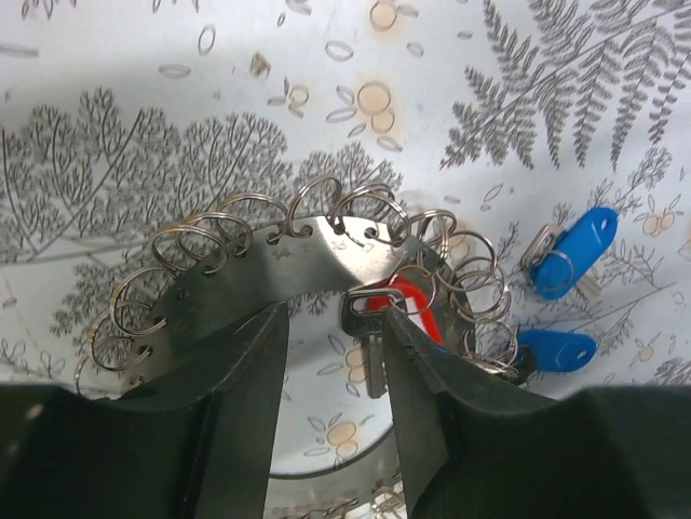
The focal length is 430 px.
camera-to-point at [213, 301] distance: 13.7 centimeters
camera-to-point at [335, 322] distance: 15.9 centimeters
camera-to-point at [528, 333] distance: 19.2 centimeters
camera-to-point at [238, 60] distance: 12.1 centimeters
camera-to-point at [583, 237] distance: 17.8 centimeters
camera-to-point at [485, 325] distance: 18.2 centimeters
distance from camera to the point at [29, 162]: 11.3 centimeters
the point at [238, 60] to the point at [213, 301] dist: 7.3 centimeters
